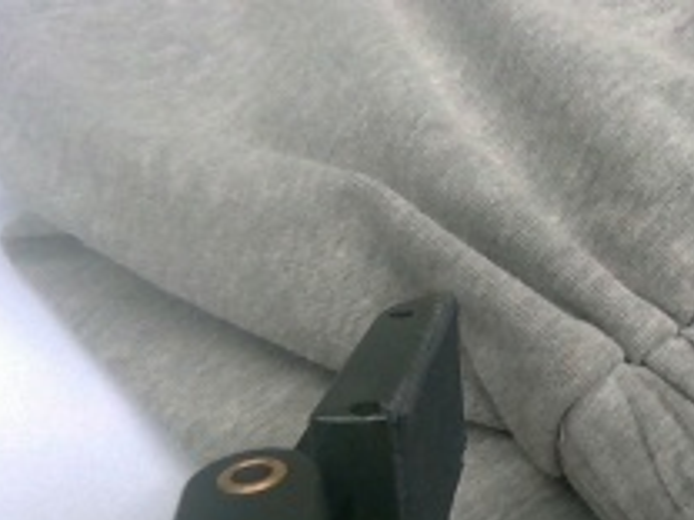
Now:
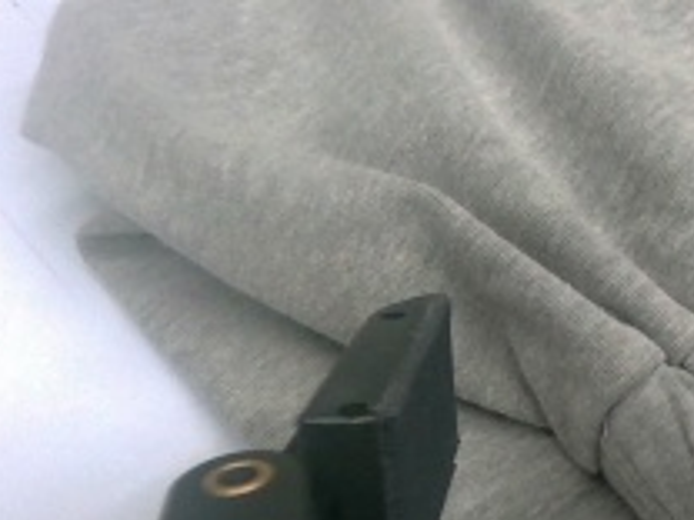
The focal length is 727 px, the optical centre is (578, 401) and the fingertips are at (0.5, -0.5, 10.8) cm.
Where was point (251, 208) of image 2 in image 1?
[176, 205]
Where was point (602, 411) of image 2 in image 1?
[557, 414]
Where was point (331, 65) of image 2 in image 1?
[267, 48]
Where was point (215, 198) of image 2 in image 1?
[137, 195]
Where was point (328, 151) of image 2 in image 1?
[266, 142]
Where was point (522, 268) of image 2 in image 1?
[467, 263]
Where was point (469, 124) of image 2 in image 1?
[412, 108]
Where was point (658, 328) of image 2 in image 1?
[617, 324]
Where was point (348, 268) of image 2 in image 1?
[285, 267]
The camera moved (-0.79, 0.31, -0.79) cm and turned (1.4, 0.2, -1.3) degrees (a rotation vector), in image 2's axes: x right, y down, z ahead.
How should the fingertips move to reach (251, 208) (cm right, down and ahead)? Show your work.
In image 1: (176, 205)
Lens distortion: small
With the camera's turn undone = (176, 205) rotated by (-1.4, -0.2, 1.3) degrees = (180, 215)
Parallax in x = 180 - 251 = -71 px
Pixels from centre = 180 - 578 = -398 px
Depth = (focal length · move right - pixels from centre · move ahead) / parallax = (727 · (-0.79) - (-398) · (-0.79)) / (-71) = (-574.33 - 314.42) / (-71) = -888.75 / (-71) = 12.5 cm
Right of the camera = (x - centre x) · depth / focal length = (251 - 578) · 12.5 / 727 = -5.6 cm
Down from the camera = (y - centre y) · depth / focal length = (208 - 401) · 12.5 / 727 = -3.3 cm
From the fingertips = (right, down, depth) - fingertips = (-5.6, -3.3, 12.5) - (0.5, -0.5, 10.8) = (-6.1, -2.8, 1.7) cm
Would closing now pinch that exact spot? no
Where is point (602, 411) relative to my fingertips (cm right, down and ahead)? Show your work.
In image 1: (557, 414)
Lens distortion: small
With the camera's turn undone = (557, 414) rotated by (-1.4, -0.2, 1.3) degrees = (554, 431)
Parallax in x = 554 - 602 = -48 px
Pixels from centre = 554 - 578 = -24 px
Depth = (focal length · move right - pixels from centre · move ahead) / parallax = (727 · (-0.79) - (-24) · (-0.79)) / (-48) = (-574.33 - 18.96) / (-48) = -593.29 / (-48) = 12.4 cm
Right of the camera = (x - centre x) · depth / focal length = (602 - 578) · 12.4 / 727 = 0.4 cm
Down from the camera = (y - centre y) · depth / focal length = (411 - 401) · 12.4 / 727 = 0.2 cm
From the fingertips = (right, down, depth) - fingertips = (0.4, 0.2, 12.4) - (0.5, -0.5, 10.8) = (-0.1, 0.7, 1.6) cm
Would closing now pinch that exact spot? maybe
